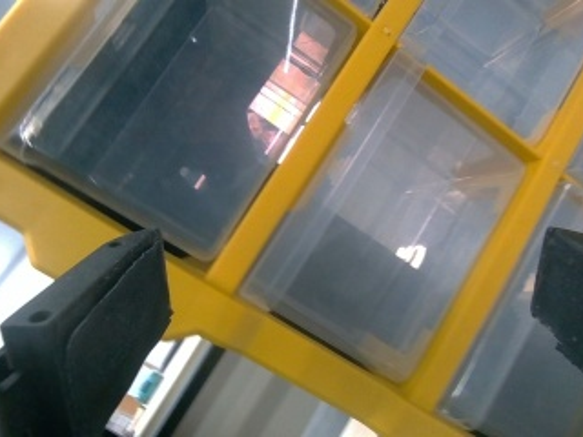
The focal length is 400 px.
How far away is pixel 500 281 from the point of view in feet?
0.531

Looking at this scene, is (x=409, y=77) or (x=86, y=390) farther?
(x=409, y=77)

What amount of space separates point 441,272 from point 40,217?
14.9 centimetres

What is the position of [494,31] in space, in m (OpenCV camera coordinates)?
(0.092, -0.084, 0.174)

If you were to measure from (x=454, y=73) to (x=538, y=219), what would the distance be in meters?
0.073

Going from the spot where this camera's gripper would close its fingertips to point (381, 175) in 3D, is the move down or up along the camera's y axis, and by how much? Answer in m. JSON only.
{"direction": "up", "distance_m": 0.025}

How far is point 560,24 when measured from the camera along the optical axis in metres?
0.182

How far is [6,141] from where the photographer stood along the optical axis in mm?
132

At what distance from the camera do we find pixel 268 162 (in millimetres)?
152

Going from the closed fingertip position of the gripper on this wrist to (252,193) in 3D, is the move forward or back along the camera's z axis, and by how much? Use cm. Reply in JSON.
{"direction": "forward", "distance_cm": 3.7}

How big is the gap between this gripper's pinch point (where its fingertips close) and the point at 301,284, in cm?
4.3

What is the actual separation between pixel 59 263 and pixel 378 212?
0.114 m

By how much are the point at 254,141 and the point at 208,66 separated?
33 mm

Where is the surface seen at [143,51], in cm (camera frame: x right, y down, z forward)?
(-5.4, -6.1, 14.7)

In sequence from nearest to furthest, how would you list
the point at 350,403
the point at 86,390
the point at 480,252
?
1. the point at 86,390
2. the point at 350,403
3. the point at 480,252

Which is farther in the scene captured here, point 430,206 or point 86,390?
point 430,206

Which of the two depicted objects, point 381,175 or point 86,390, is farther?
point 381,175

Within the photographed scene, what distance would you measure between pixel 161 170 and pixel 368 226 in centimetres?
8.2

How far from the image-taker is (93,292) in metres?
0.070

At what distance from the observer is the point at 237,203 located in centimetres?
14.9

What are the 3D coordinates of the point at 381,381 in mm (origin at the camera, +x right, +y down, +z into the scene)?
(36, 64, 154)

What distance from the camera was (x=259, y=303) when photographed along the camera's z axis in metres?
0.143

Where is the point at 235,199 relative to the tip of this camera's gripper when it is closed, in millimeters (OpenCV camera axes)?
(-35, -15, 36)

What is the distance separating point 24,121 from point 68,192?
0.087 ft

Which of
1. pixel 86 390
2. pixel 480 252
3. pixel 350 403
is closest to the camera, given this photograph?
pixel 86 390

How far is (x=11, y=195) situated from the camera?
5.03 inches

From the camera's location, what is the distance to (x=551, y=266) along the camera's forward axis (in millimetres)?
84
